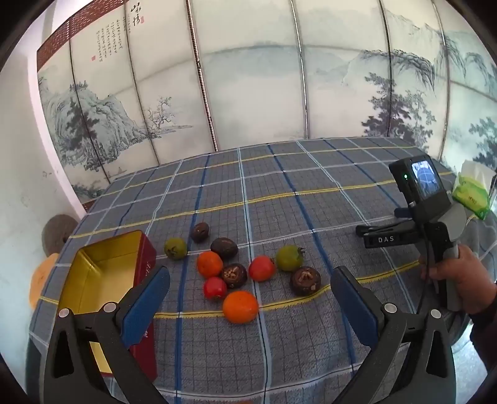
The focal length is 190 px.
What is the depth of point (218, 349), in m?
0.172
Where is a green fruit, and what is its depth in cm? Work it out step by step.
Pixel: (289, 255)
Edge pixels: (275, 256), (303, 260)
Span in the image = sqrt((303 - 275)**2 + (260 - 256)**2) = 28 px
Actual span ~ 3.6 cm
Distance from the camera = focal length * actual span / span in the image = 190 * 3.6 / 28 = 24.4 cm
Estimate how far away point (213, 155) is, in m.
0.635
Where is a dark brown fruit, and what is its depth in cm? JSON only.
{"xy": [306, 279], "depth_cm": 20.9}
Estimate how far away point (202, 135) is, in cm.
95.0
